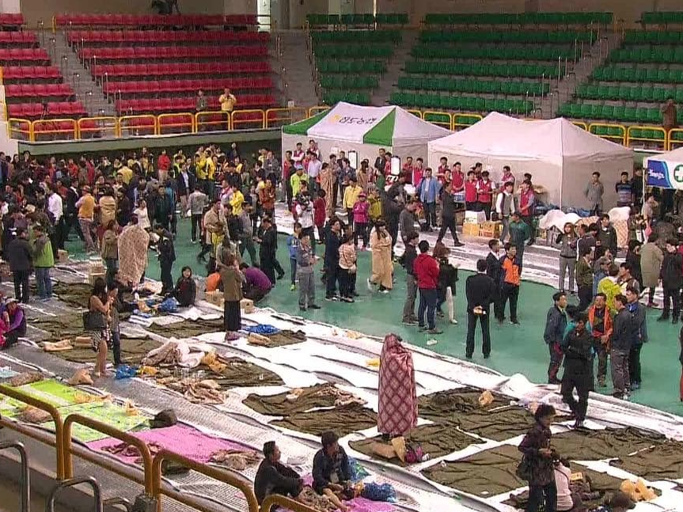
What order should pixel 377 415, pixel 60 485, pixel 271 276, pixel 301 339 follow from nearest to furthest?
pixel 60 485
pixel 377 415
pixel 301 339
pixel 271 276

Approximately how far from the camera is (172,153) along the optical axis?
29572 millimetres

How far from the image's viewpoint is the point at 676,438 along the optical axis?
1140 cm

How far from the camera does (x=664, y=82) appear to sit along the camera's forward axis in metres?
26.5

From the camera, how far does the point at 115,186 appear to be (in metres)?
21.7

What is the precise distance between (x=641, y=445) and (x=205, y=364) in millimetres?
5093

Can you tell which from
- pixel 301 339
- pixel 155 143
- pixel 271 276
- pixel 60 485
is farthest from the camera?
pixel 155 143

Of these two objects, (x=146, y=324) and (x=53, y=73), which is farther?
(x=53, y=73)

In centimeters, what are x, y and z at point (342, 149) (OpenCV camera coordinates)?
(2, -228, 2605)

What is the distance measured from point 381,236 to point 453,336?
2.36 metres

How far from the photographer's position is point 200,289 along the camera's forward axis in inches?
709

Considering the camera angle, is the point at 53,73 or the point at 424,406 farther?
the point at 53,73

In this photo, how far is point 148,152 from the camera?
28621 millimetres

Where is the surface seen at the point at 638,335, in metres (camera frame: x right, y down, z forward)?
(3.14, 0.84, 12.76)

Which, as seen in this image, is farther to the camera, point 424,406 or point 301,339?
point 301,339

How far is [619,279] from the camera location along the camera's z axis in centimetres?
1410

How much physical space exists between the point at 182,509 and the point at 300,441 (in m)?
3.17

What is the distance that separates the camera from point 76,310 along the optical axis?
55.2ft

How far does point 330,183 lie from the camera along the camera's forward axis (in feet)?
79.7

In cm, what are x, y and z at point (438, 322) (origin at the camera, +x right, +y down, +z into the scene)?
(129, 89, 1616)

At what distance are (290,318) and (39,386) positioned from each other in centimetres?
407

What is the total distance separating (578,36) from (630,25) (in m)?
1.49

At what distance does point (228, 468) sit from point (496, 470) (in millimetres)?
2396
